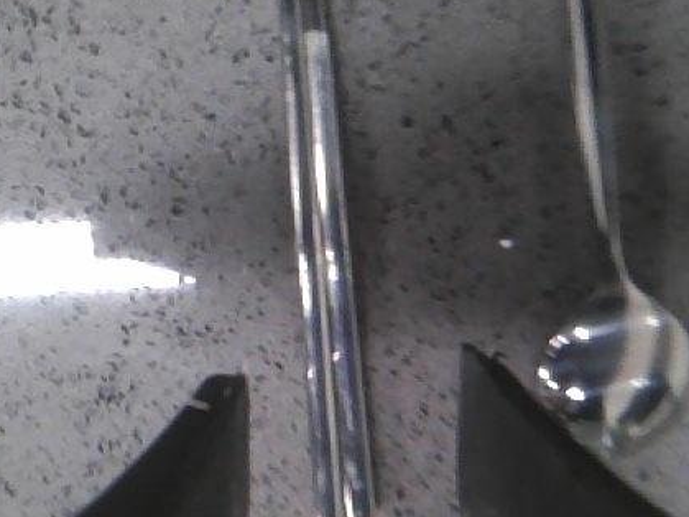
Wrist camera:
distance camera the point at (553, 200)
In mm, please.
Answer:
186mm.
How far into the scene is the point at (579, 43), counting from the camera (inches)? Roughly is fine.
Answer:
7in.
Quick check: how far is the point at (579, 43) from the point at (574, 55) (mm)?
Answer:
3mm.
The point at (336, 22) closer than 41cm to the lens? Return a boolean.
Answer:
True
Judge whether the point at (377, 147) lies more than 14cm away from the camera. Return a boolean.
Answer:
True
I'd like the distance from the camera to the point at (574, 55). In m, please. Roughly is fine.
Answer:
0.18m.
